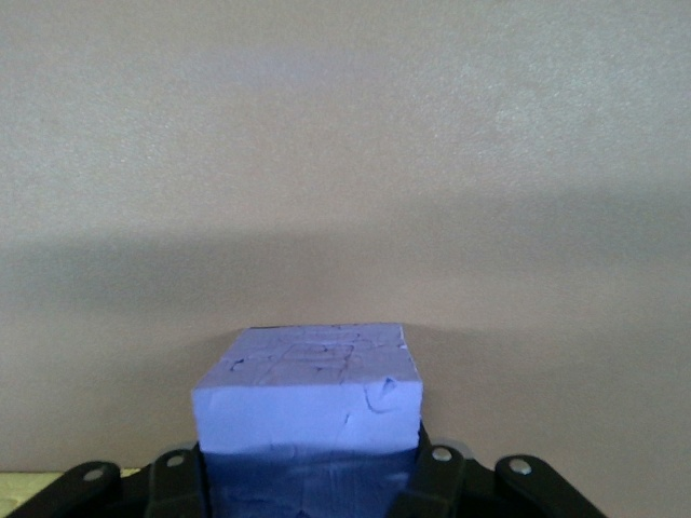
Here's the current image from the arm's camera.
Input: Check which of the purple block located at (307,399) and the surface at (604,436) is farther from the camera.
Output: Farther: the surface at (604,436)
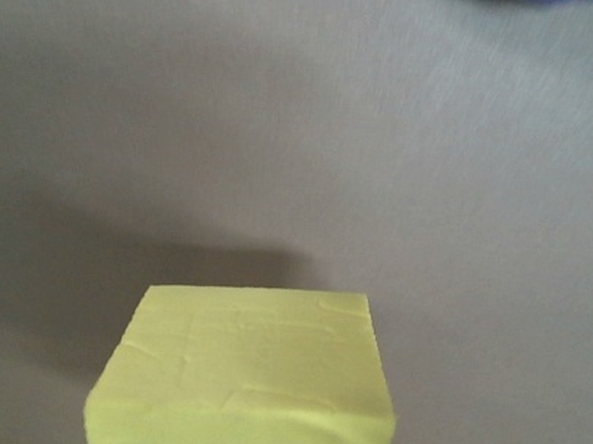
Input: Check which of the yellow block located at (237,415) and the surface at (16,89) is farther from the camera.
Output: Farther: the surface at (16,89)
